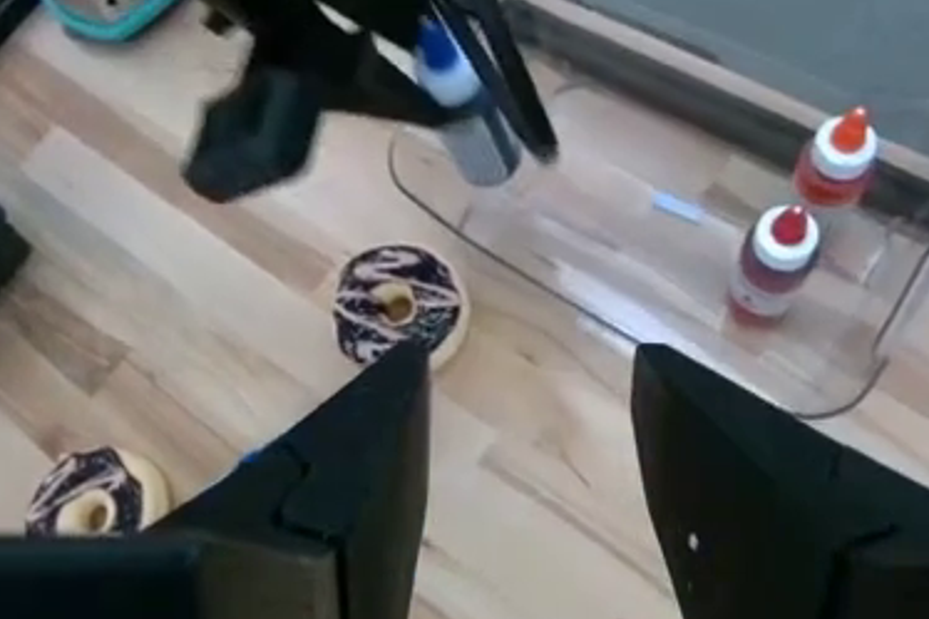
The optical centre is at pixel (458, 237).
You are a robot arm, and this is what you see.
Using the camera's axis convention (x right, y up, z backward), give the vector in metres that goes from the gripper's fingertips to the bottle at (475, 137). [-0.002, 0.065, -0.271]
